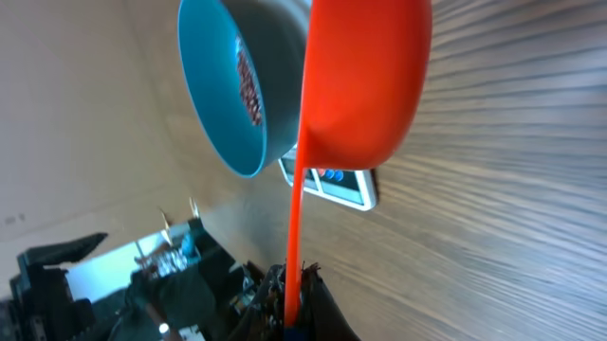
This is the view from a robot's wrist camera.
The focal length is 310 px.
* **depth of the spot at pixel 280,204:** 19.9 in
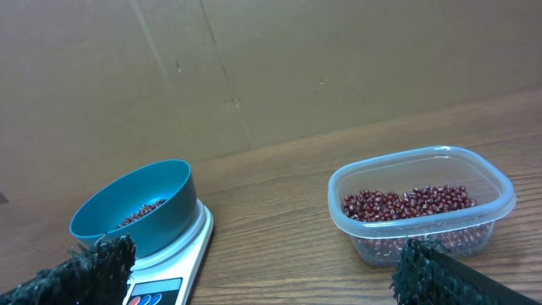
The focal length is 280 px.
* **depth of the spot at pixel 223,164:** 25.1 in
